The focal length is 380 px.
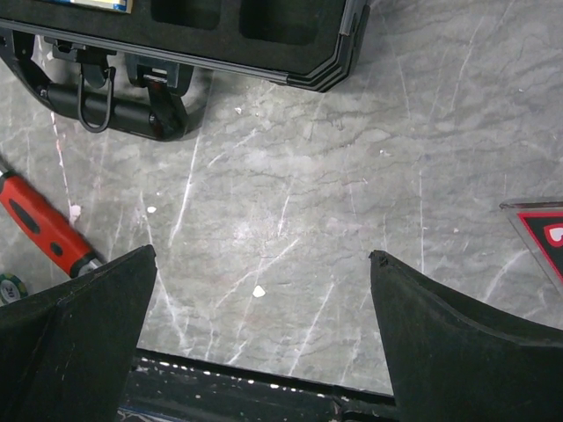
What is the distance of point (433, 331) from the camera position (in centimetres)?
8.9

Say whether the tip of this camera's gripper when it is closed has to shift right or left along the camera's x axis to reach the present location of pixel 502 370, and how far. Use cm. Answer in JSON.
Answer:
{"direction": "right", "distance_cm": 4.4}

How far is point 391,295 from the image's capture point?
121 mm

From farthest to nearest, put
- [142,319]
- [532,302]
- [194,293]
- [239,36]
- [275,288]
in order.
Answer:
[194,293] → [275,288] → [532,302] → [239,36] → [142,319]

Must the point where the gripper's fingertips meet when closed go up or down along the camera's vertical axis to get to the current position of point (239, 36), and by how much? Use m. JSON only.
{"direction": "up", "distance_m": 0.106}

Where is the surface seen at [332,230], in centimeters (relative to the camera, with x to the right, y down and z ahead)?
(3.4, 1.3, 26.0)

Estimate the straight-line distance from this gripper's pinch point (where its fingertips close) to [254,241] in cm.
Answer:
13.2

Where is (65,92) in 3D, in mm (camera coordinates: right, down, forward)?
(-155, -85, 268)

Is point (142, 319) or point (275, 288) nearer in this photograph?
point (142, 319)

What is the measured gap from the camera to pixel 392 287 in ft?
0.392

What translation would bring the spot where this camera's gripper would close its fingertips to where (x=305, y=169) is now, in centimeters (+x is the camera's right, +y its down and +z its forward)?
(2.5, -4.6, 10.5)

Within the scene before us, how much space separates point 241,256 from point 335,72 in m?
0.155

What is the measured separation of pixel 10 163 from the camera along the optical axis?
1.093 feet

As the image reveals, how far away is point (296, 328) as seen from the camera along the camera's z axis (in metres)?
0.291

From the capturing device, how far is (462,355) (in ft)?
0.246

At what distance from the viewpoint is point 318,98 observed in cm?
24.0

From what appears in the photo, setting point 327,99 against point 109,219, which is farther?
point 109,219

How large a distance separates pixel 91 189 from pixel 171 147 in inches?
3.53

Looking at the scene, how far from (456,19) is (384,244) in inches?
5.39

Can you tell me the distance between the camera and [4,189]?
1.062 feet

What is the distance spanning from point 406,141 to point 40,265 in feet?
1.126

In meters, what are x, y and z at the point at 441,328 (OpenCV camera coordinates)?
(0.035, 0.026, 0.084)

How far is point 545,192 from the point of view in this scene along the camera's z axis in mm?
217

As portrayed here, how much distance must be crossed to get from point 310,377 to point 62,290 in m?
0.241

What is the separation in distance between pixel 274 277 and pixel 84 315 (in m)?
0.195

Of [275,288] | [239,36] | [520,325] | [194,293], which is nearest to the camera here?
[520,325]

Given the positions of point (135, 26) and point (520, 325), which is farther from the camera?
point (135, 26)
